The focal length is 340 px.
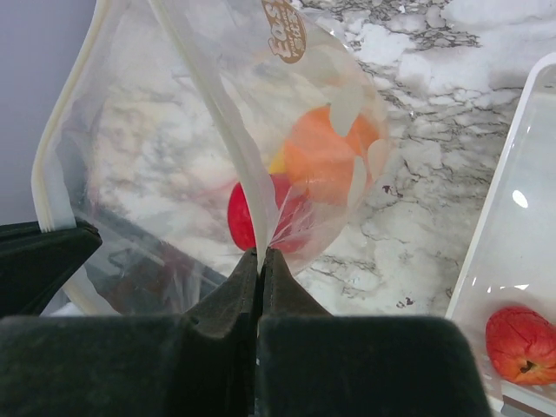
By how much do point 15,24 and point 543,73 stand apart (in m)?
0.669

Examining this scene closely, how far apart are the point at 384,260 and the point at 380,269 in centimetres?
1.3

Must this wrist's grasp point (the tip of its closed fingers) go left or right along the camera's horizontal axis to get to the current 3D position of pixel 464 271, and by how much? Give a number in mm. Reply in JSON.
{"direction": "right", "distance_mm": 166}

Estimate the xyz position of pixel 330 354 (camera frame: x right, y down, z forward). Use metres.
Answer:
(0.005, 0.013, 0.031)

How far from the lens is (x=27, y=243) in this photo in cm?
13.4

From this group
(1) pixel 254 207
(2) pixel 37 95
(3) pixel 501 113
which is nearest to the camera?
(1) pixel 254 207

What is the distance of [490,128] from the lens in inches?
13.56

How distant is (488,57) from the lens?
0.338 meters

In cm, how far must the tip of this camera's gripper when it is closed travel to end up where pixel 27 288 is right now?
10.1

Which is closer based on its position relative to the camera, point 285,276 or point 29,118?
point 285,276

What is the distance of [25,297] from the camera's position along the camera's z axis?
0.141 m

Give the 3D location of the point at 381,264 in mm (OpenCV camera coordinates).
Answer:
(122, 65, 412)

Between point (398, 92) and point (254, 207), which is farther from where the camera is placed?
point (398, 92)

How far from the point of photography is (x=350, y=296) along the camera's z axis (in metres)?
0.435

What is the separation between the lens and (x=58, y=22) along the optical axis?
54.8 centimetres

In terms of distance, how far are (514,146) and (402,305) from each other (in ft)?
0.688

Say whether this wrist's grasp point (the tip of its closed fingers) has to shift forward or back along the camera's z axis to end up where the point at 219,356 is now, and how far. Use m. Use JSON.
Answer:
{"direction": "back", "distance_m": 0.102}

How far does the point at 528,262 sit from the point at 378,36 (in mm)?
290

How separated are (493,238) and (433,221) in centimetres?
6.0

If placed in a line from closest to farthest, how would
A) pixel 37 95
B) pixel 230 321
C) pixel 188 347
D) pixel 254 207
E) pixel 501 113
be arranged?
pixel 188 347 → pixel 230 321 → pixel 254 207 → pixel 501 113 → pixel 37 95

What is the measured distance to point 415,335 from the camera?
0.032 metres

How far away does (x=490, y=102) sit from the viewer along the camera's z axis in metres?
0.341

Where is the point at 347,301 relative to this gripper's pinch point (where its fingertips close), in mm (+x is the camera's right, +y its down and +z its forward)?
(92, 97, 288)

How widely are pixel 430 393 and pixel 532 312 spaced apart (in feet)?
1.250

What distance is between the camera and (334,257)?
438mm

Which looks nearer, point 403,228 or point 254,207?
point 254,207

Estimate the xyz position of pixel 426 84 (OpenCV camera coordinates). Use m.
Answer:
(0.158, -0.137, 0.366)
